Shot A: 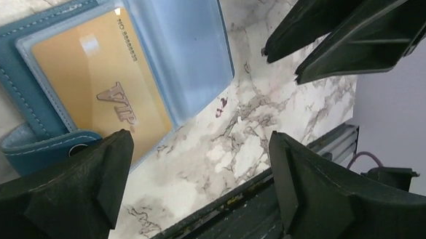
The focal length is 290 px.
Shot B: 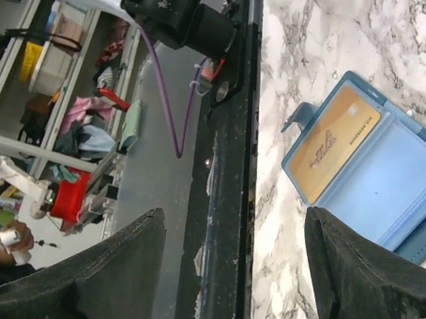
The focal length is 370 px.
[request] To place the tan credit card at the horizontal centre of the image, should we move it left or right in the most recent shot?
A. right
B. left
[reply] B
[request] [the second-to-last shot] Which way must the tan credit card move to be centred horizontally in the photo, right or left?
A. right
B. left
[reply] A
